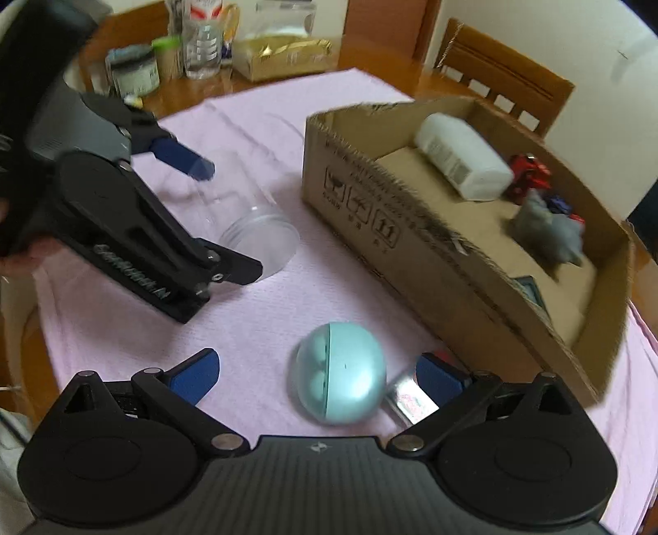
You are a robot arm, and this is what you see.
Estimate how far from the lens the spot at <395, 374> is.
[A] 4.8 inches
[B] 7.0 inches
[B] 7.0 inches
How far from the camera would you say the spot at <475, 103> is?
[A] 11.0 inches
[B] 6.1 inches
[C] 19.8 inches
[A] 11.0 inches
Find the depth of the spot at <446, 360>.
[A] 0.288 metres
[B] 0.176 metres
[B] 0.176 metres
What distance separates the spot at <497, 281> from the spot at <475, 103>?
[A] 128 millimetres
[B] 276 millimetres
[B] 276 millimetres
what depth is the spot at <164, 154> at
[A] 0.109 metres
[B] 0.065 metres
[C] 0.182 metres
[C] 0.182 metres
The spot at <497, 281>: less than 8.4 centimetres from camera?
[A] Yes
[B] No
[B] No
